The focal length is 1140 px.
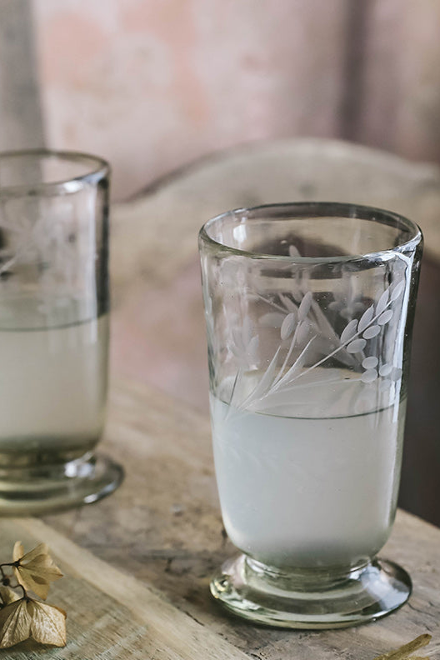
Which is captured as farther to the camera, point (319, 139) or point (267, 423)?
point (319, 139)

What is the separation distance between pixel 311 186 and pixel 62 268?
691mm

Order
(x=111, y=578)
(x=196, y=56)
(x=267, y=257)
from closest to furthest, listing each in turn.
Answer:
1. (x=267, y=257)
2. (x=111, y=578)
3. (x=196, y=56)

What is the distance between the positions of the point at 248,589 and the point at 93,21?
2.87 feet

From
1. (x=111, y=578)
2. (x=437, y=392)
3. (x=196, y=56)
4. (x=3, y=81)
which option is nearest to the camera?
(x=111, y=578)

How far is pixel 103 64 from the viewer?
130 cm

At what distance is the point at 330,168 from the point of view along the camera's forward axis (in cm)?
130

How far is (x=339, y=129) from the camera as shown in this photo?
5.04 ft

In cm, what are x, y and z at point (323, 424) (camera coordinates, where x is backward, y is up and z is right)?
(-50, -4, 5)

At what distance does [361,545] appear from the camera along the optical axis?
0.53 m

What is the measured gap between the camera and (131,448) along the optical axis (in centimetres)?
73

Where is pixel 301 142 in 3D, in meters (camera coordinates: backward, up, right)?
(-1.28, 0.21, 0.09)

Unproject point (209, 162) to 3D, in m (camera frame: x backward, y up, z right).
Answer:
(-1.24, 0.18, -0.01)

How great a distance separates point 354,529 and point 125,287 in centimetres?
71

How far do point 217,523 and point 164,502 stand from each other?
4cm

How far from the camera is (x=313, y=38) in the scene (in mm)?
1473

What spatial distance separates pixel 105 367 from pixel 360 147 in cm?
78

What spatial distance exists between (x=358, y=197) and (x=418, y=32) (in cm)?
36

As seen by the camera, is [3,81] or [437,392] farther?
[437,392]

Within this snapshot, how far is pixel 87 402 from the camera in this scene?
0.65m

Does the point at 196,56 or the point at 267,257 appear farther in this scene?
the point at 196,56

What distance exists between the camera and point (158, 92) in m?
1.35

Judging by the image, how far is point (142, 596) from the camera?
56 centimetres
